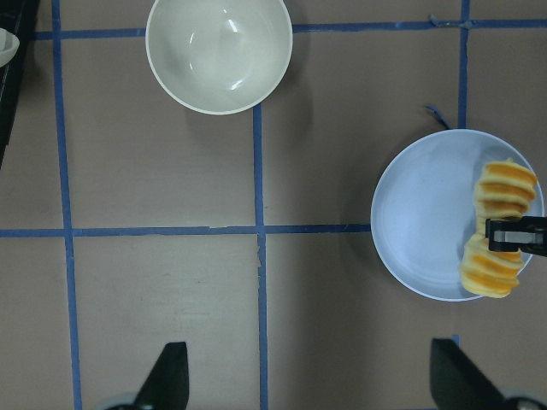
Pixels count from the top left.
In a straight line, how far is the white bowl @ (x=219, y=53) from the fingertips in centimetres?
Answer:
Approx. 39.4 cm.
